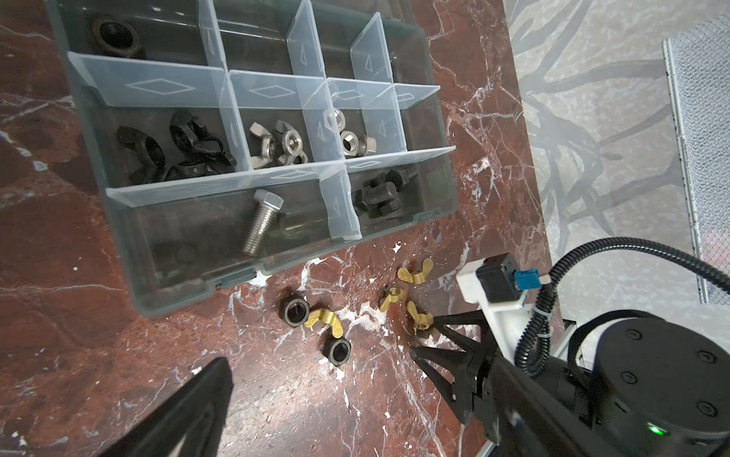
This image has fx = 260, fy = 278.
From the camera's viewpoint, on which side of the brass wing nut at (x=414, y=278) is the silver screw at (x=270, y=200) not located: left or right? Right.
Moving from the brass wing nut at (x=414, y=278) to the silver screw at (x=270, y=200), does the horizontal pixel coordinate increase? No.
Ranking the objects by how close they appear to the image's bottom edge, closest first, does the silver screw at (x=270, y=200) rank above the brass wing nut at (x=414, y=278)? No.
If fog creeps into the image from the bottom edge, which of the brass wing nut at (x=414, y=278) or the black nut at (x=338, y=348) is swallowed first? The black nut.
